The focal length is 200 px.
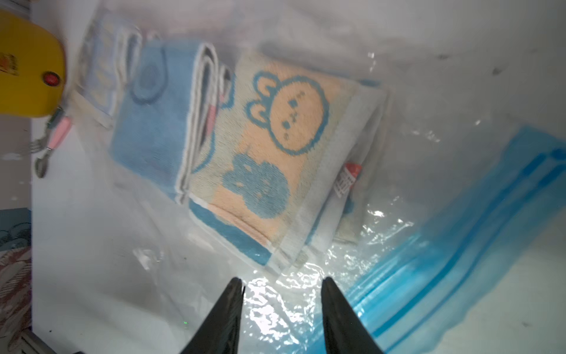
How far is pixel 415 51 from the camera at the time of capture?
135 mm

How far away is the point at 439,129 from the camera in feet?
0.426

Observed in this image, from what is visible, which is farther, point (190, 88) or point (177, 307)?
point (177, 307)

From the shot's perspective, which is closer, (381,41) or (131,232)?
(381,41)

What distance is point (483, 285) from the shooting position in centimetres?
12.1

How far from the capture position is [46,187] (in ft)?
1.330

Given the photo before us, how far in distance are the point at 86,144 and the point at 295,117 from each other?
38.8cm

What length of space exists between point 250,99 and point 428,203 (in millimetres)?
145

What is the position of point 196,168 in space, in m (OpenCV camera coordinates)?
(-0.075, -0.006, 0.177)

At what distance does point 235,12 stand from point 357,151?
17.8 centimetres

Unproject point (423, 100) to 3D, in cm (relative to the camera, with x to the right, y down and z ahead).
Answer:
(9.6, -4.7, 13.3)

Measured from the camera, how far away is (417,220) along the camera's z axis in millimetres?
135

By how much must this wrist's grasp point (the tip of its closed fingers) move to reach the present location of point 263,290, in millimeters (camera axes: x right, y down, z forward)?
(-18, 51, 92)

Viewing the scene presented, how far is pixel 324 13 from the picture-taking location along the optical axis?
16.1 cm

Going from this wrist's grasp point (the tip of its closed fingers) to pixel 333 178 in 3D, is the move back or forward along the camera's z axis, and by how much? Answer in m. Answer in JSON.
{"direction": "forward", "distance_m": 0.040}

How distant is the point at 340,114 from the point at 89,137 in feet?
1.351

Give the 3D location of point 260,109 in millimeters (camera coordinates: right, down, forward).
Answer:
(-16, -47, 153)

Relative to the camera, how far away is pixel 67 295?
0.364 metres

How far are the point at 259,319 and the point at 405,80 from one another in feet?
0.731

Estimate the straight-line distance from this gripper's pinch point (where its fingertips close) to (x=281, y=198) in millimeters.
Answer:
67

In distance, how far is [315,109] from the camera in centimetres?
13.3

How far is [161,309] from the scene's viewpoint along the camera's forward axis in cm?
25.0

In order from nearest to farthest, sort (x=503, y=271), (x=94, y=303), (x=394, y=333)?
(x=503, y=271) → (x=394, y=333) → (x=94, y=303)

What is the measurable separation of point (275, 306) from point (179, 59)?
0.229 meters

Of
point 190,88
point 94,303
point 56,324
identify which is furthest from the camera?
point 56,324

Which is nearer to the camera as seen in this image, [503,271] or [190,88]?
[503,271]

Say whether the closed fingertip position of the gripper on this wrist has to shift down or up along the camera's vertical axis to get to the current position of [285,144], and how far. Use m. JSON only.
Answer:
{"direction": "up", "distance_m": 0.072}
